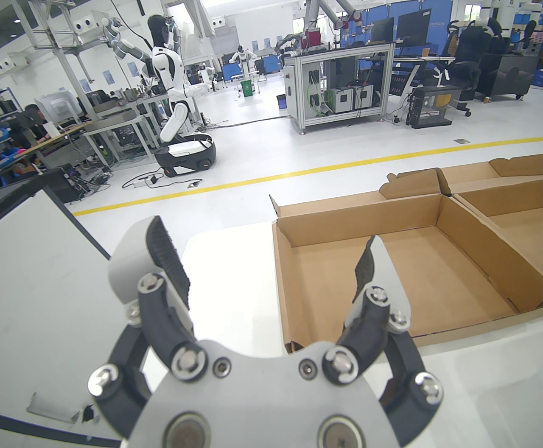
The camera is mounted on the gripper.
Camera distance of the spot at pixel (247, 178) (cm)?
Measured from the camera, the spot at pixel (247, 178) is 215.5 centimeters away.
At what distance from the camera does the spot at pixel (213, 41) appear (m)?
From the lens, the spot at pixel (213, 41) is about 5.331 meters away.
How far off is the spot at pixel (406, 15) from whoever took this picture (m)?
Along the camera's viewing axis, the spot at pixel (406, 15) is 2.020 meters out.
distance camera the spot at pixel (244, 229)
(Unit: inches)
The distance between the lens and the spot at pixel (244, 229) is 19.2 inches.
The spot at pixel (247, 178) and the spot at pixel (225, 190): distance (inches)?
The vector from the spot at pixel (247, 178) to the spot at pixel (225, 190) has a length of 11.3 inches.
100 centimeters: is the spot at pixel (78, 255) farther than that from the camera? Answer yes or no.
No.
